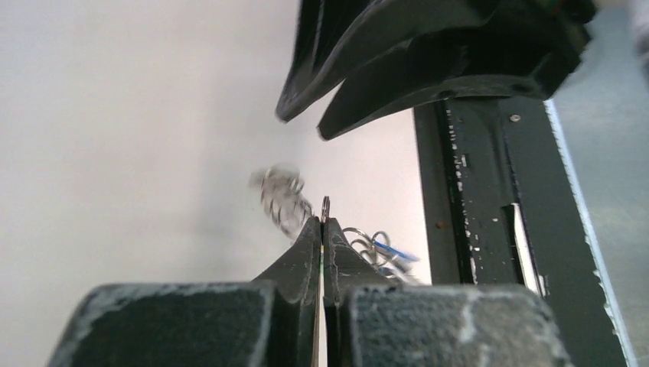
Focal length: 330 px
- depth offset the point at (x=109, y=66) relative to the point at (x=551, y=226): 97 millimeters
- Euclidean distance the point at (x=562, y=134) to the point at (x=109, y=66): 567 millimeters
- estimated 3D distance, the point at (x=54, y=208) to the point at (x=511, y=101): 531 millimeters
